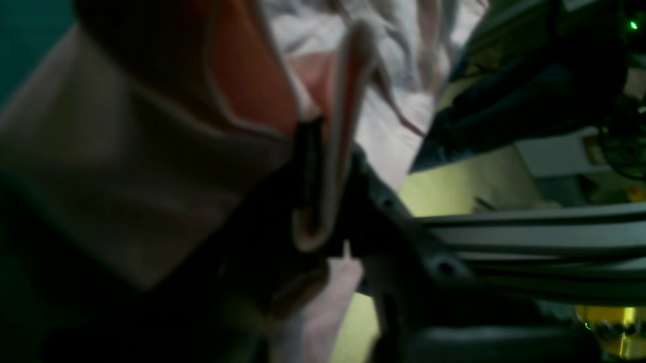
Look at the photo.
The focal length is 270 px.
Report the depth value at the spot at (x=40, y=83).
The spot at (x=40, y=83) lies at roughly 11.7 cm from the camera.

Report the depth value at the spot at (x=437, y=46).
The spot at (x=437, y=46) lies at roughly 33.9 cm from the camera.

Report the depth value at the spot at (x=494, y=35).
The spot at (x=494, y=35) lies at roughly 72.7 cm from the camera.

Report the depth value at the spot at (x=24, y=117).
The spot at (x=24, y=117) lies at roughly 10.9 cm from the camera.

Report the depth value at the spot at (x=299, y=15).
The spot at (x=299, y=15) lies at roughly 21.3 cm from the camera.

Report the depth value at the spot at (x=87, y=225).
The spot at (x=87, y=225) lies at roughly 11.7 cm from the camera.

